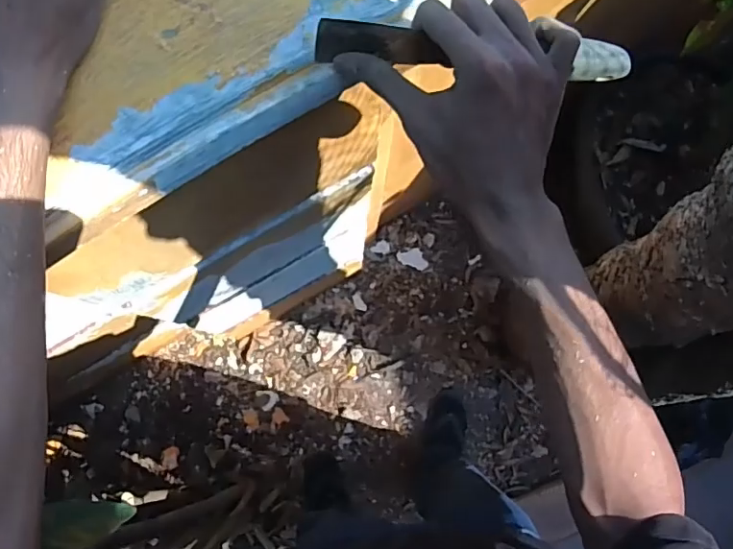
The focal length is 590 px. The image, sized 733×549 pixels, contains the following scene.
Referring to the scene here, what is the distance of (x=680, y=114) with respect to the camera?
1191mm

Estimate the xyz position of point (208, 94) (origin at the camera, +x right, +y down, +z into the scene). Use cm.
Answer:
(-8.8, -10.6, 32.6)

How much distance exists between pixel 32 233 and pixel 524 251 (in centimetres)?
26.4

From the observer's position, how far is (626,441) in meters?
0.327

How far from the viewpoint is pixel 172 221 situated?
550mm

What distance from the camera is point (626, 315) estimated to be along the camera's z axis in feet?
1.475

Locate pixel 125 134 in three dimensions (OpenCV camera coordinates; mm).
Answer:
(-138, -85, 320)

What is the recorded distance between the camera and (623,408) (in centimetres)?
32.9

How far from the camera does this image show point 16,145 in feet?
0.818

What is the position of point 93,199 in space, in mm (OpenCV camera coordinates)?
(-164, -48, 331)

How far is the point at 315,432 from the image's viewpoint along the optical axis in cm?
141.7

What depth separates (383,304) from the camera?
1.474 metres

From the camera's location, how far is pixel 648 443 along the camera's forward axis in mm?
326
